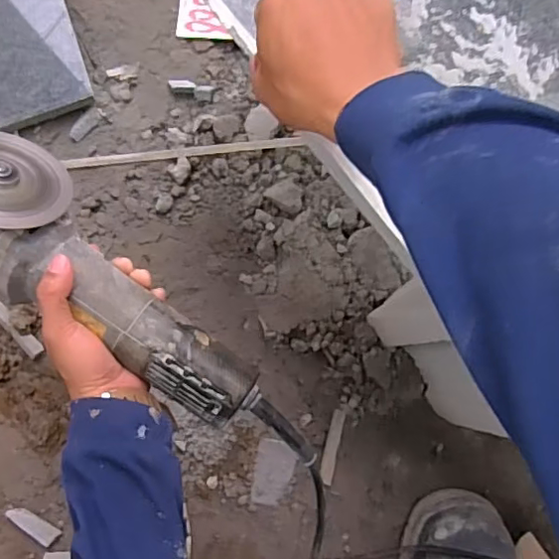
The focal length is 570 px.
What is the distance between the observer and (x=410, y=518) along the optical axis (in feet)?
1.997

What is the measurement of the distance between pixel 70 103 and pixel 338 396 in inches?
16.91

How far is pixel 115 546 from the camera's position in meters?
0.315

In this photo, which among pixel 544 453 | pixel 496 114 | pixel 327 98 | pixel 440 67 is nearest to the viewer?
pixel 544 453

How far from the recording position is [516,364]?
0.241 meters

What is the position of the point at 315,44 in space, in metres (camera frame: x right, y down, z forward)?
(0.015, -0.128, 0.338)

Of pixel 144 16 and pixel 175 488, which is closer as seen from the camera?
pixel 175 488

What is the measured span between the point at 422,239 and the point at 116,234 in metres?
0.410

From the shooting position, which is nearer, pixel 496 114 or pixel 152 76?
pixel 496 114

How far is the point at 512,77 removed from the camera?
46.3 cm

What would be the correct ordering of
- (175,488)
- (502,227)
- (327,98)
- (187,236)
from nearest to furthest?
(502,227), (327,98), (175,488), (187,236)

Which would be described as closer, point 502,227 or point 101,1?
point 502,227

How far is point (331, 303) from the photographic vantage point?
624 mm

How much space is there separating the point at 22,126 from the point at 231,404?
1.356 feet

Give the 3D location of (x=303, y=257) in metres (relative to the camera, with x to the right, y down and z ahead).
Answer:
(0.019, -0.020, 0.617)

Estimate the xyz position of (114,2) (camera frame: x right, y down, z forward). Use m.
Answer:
(-0.195, -0.317, 0.657)

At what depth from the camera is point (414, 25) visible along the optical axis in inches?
18.04

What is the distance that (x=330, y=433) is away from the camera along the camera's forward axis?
60.6cm

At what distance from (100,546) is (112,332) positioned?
142 mm

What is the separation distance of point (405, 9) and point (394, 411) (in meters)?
0.379

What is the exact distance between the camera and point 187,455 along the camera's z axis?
57.1 centimetres

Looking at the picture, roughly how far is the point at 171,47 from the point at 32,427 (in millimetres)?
450

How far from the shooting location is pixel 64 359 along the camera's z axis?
37.2 cm
